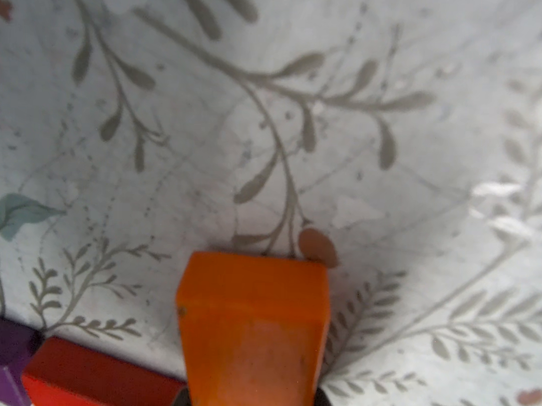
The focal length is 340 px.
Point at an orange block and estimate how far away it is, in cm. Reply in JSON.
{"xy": [251, 303], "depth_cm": 6.5}
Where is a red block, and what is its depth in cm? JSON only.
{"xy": [89, 390], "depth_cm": 10.7}
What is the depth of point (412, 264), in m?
0.067
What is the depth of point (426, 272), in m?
0.067
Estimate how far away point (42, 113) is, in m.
0.070
